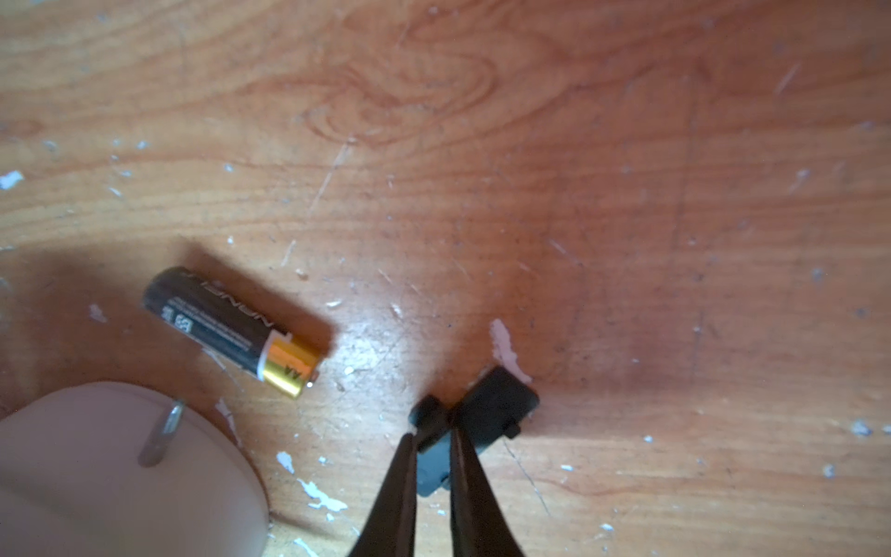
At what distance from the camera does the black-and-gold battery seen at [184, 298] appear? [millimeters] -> 85 millimeters.
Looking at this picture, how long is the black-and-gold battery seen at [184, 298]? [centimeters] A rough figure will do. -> 5 centimeters.
